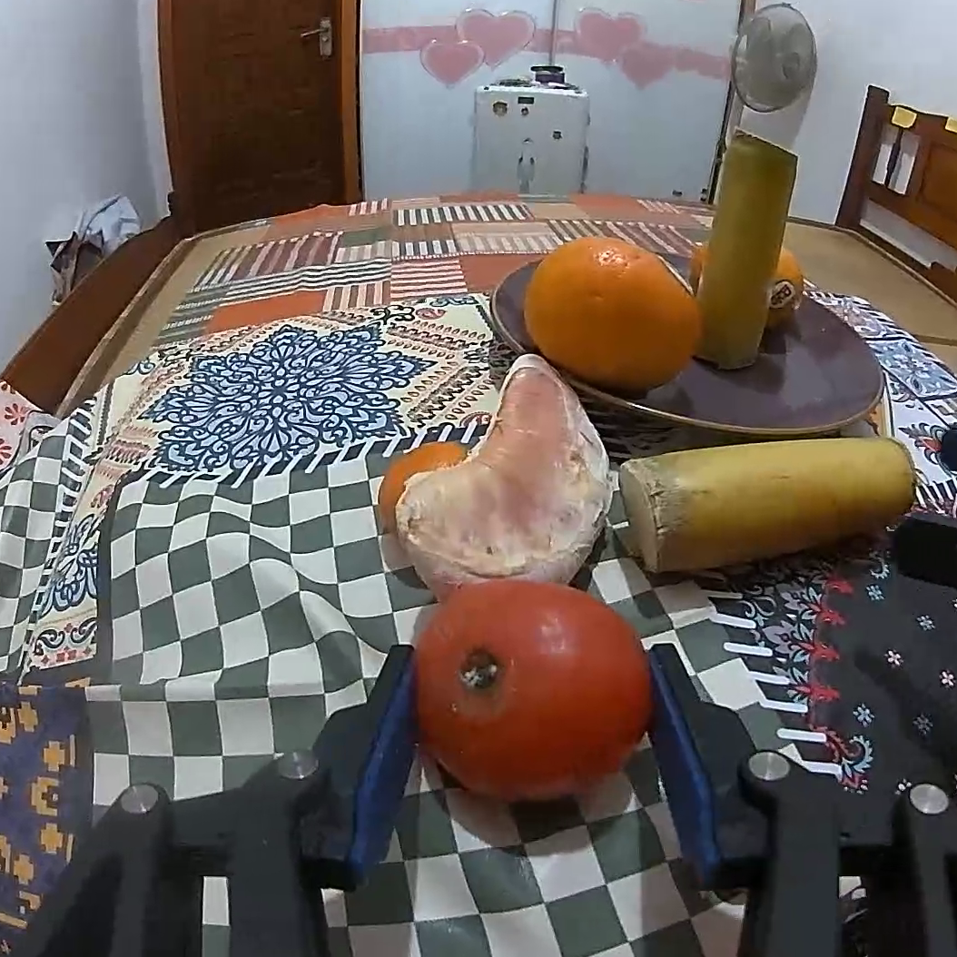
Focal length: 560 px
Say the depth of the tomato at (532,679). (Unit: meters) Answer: 0.093 m
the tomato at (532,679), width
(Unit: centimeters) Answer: 4.5 cm
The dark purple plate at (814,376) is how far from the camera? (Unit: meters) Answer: 0.245 m
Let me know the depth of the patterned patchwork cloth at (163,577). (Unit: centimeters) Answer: 14.5 cm
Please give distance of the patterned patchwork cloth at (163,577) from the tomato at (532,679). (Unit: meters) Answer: 0.127 m
